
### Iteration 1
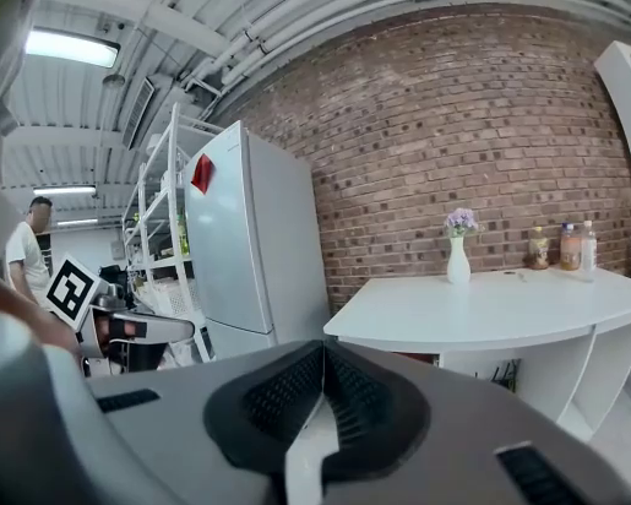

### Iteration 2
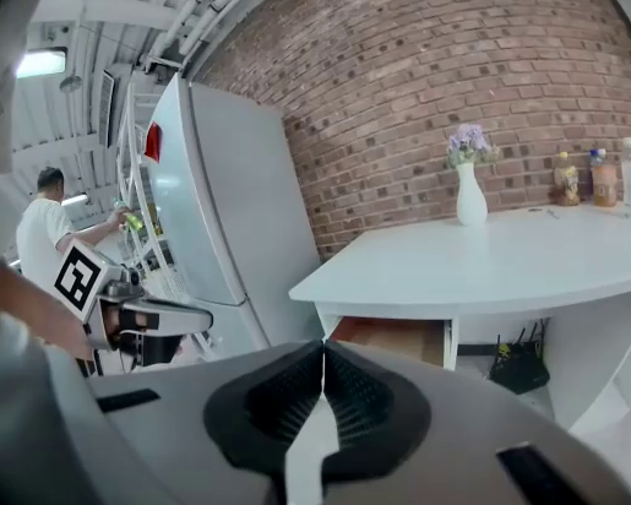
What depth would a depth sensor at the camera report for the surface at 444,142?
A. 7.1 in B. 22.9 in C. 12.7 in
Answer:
B
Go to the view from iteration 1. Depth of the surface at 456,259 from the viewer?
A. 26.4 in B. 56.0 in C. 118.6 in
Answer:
A
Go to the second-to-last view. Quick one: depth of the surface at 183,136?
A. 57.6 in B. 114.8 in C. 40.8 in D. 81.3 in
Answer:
C
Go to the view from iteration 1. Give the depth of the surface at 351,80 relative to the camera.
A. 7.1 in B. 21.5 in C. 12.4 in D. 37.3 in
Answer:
D
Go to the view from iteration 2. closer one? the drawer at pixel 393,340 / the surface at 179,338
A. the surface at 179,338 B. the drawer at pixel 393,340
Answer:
A
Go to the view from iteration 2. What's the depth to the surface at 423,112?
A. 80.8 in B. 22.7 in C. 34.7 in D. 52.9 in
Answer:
B
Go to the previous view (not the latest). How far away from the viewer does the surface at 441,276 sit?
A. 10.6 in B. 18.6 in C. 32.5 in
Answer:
C
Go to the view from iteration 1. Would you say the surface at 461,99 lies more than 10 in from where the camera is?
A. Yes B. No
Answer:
A
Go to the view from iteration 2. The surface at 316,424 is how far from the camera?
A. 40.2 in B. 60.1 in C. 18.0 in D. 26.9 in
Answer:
D
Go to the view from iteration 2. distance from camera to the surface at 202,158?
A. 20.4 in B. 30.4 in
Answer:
A
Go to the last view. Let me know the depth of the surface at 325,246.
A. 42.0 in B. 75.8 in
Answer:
A
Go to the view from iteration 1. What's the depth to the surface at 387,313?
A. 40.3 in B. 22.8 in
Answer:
B
